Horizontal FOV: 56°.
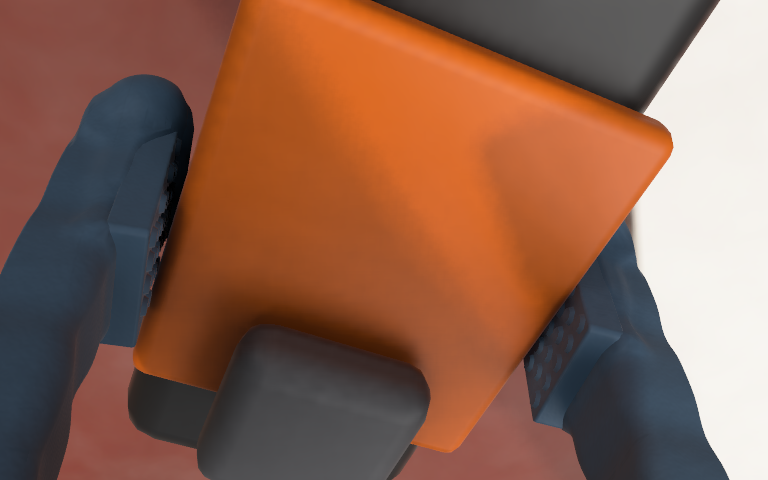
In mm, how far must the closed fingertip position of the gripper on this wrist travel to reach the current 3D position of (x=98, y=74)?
172

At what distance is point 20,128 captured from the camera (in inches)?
10.88

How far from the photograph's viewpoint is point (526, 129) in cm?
9.6

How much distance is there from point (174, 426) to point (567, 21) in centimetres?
10.1

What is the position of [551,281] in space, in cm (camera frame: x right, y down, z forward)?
(2.6, 0.6, 11.1)

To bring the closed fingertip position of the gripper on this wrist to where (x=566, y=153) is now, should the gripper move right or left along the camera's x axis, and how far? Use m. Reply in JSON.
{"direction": "right", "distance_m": 0.029}

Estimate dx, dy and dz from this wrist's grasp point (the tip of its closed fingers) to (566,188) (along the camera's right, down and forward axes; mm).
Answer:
(30, -1, -34)

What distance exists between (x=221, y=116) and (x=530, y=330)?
5.8 cm

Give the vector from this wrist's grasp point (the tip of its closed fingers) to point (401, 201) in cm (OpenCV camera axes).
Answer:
(0.7, 0.1, -3.4)

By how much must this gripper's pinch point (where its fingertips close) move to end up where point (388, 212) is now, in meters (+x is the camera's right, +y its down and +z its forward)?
(0.005, 0.003, -0.033)

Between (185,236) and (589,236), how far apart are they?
0.192 feet

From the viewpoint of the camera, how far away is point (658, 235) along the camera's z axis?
0.957 ft

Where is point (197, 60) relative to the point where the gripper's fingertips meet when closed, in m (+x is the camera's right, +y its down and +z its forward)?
(-0.063, -0.058, 0.127)

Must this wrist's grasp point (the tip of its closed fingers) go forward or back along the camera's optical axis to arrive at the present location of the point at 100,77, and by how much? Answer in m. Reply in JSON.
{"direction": "forward", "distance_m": 0.130}

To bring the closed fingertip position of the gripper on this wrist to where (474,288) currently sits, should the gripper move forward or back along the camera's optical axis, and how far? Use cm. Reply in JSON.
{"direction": "back", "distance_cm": 2.5}

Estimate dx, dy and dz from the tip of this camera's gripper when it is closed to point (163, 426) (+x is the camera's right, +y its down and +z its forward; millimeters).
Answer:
(-38, 42, 4)

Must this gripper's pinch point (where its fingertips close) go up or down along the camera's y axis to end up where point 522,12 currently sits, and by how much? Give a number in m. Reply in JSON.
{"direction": "up", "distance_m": 0.023}

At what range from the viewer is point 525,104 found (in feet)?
0.31

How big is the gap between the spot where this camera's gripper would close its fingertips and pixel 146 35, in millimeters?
159

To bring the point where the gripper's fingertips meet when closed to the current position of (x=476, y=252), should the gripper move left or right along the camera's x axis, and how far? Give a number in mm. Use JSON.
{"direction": "right", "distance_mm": 18}
